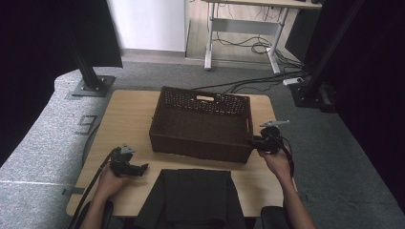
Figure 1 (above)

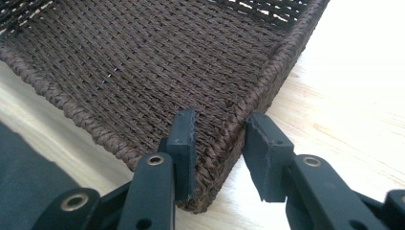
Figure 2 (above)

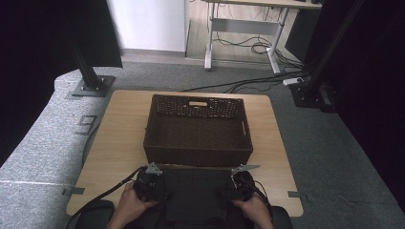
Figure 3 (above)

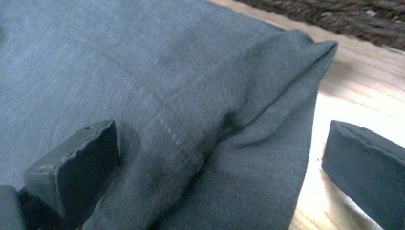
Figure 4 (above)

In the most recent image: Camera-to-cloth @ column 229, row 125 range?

Around 9 cm.

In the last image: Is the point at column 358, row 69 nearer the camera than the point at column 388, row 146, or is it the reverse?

It's the point at column 388, row 146.

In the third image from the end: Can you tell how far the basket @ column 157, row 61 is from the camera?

It's roughly 23 cm from the lens.

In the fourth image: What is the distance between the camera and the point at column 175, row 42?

That's 11 cm.

